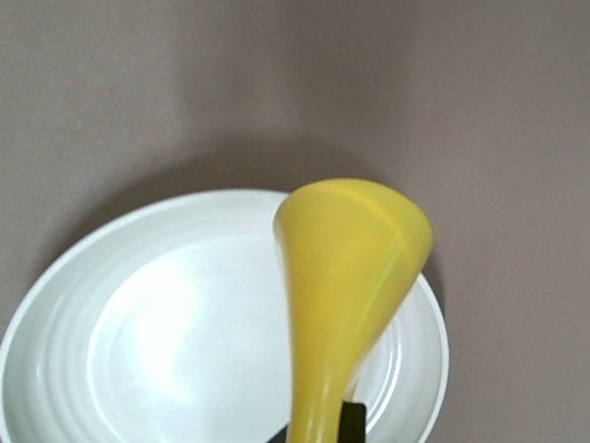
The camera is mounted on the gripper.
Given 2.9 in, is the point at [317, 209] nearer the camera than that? Nope
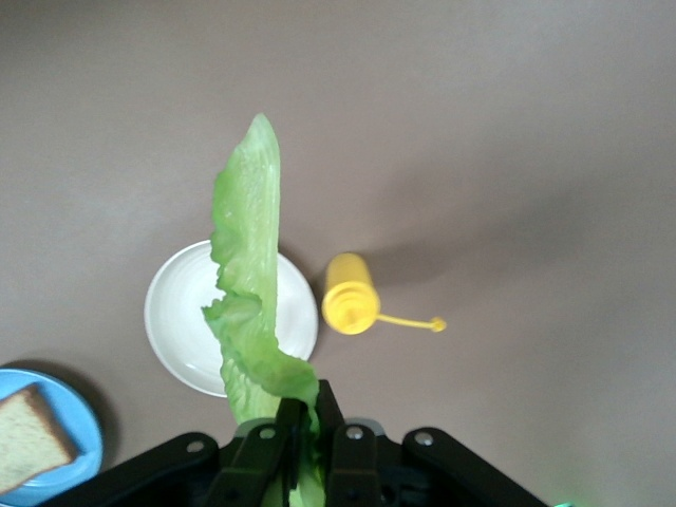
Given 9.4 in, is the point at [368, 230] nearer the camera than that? Nope
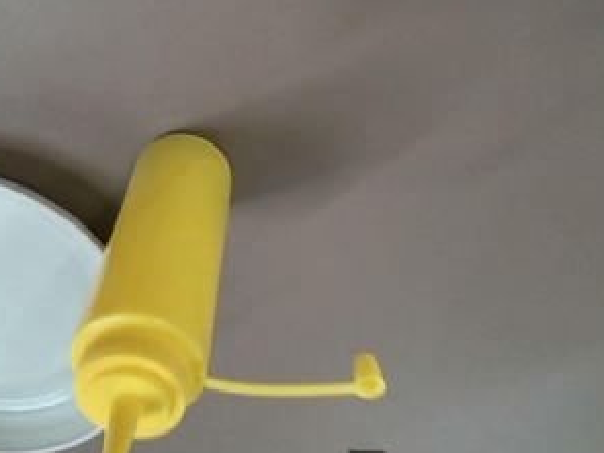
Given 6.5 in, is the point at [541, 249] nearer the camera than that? Nope
